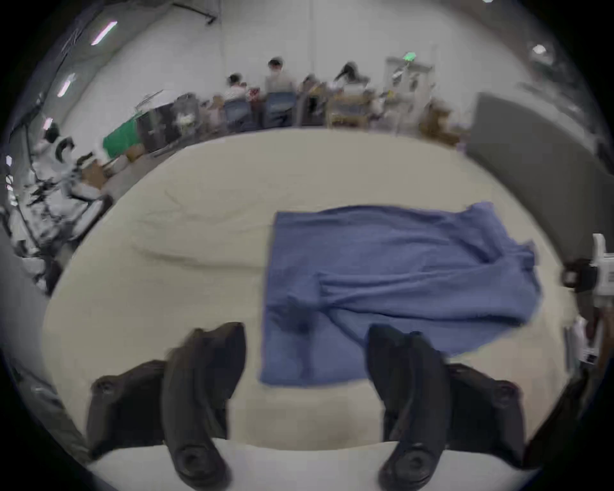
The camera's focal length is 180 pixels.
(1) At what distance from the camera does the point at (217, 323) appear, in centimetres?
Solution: From the lens, the point at (217, 323) is about 20.8 cm away.
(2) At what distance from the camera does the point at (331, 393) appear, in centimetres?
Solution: From the lens, the point at (331, 393) is about 15.3 cm away.
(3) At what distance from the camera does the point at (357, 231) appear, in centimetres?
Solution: From the lens, the point at (357, 231) is about 32.7 cm away.
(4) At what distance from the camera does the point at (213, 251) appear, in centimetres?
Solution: From the lens, the point at (213, 251) is about 29.9 cm away.
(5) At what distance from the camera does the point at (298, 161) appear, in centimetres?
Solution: From the lens, the point at (298, 161) is about 57.6 cm away.
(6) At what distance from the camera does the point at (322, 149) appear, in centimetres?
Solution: From the lens, the point at (322, 149) is about 67.3 cm away.
